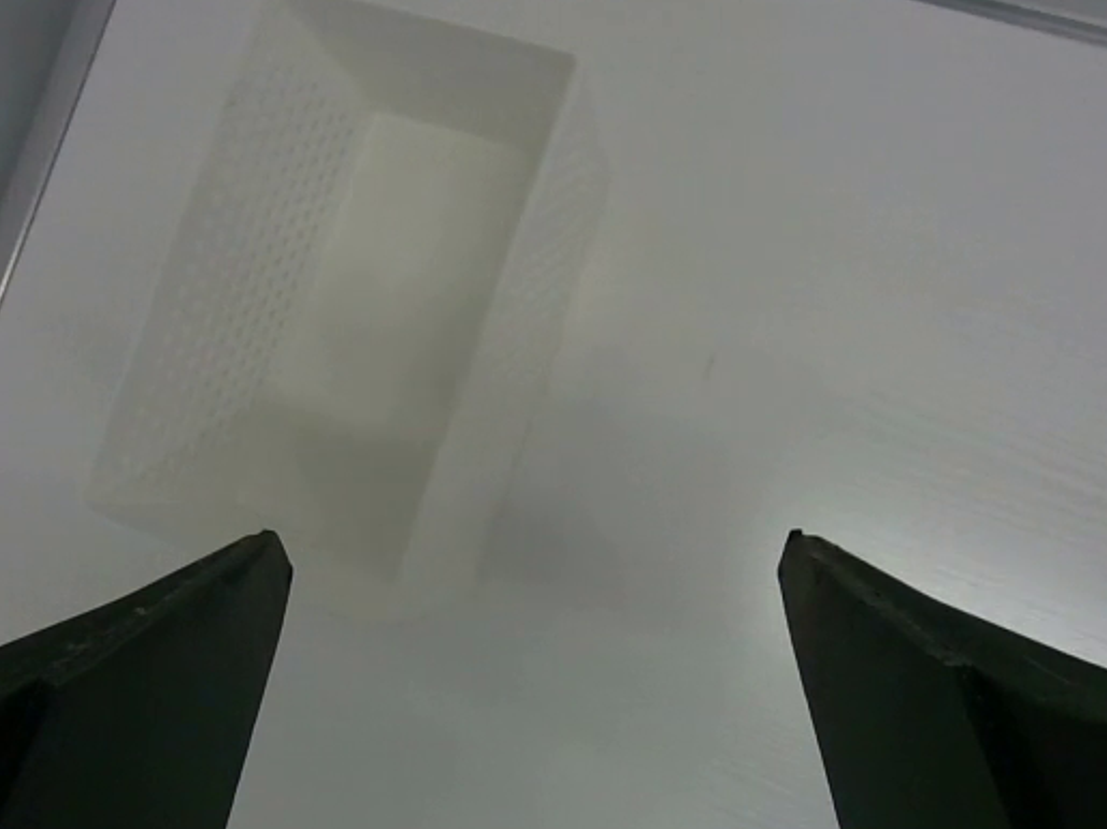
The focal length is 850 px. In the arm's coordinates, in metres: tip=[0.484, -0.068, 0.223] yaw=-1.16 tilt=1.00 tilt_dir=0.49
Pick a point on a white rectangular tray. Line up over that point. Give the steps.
White rectangular tray: at (411, 192)
Spot straight below the gripper: (610, 554)
Error right in the picture ~ -0.088 m
Error up in the picture ~ 0.164 m
Picture right, in the arm's axes = (cos(yaw), sin(yaw)) = (cos(-1.16), sin(-1.16)) = (0.399, -0.917)
Picture up, in the arm's axes = (-sin(yaw), cos(yaw)) = (0.917, 0.399)
Move = error right * picture right + error up * picture up = -0.088 * (0.399, -0.917) + 0.164 * (0.917, 0.399) = (0.115, 0.146) m
New position = tip + move = (0.484, -0.068) + (0.115, 0.146) = (0.599, 0.078) m
Length of the move = sqrt(0.115**2 + 0.146**2) = 0.186 m
Lined up before the move (within 0.02 m)? 0.186 >= 0.02, so no
